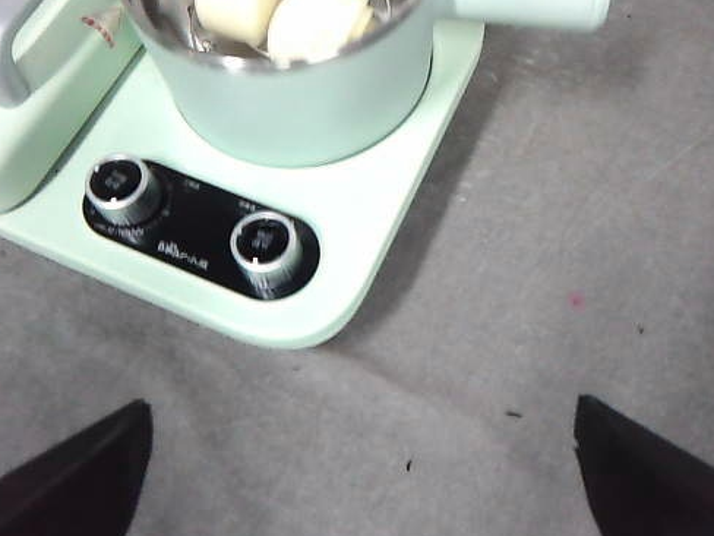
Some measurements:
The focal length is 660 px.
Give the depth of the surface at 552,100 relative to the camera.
0.431m
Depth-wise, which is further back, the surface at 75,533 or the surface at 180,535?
the surface at 180,535
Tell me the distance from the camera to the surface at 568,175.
0.408m
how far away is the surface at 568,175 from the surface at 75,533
0.368m
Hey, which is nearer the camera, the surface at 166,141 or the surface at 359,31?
the surface at 359,31
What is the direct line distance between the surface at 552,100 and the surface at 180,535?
0.341m
